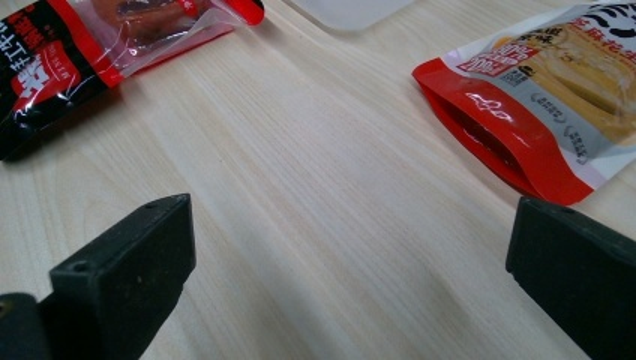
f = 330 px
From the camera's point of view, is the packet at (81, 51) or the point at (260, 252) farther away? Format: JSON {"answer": "packet at (81, 51)"}
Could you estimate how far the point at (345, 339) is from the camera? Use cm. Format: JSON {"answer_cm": 11.0}
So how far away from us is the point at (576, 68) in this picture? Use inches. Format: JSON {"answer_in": 5.7}
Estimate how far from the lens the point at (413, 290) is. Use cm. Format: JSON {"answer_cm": 11.8}
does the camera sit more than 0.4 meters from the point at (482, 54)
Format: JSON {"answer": false}
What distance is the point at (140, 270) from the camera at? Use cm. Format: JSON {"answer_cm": 6.4}
